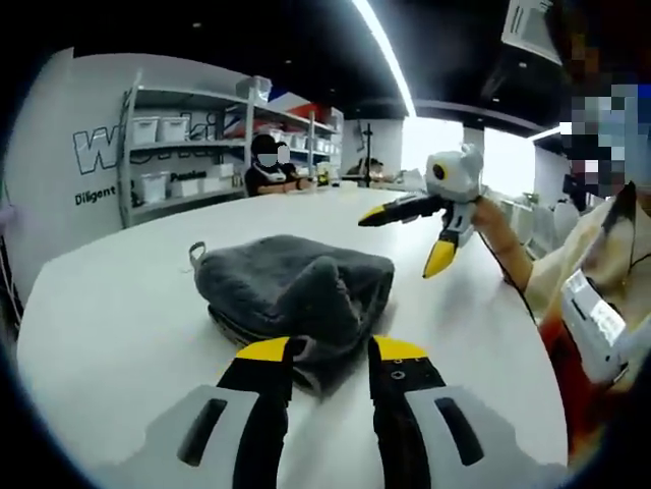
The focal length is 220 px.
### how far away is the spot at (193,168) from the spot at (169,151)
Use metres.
0.45

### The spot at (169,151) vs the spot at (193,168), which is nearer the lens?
spot at (169,151)

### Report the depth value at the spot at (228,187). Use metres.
2.26

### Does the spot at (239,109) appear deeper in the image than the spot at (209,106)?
Yes.

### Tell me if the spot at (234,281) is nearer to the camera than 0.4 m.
Yes.

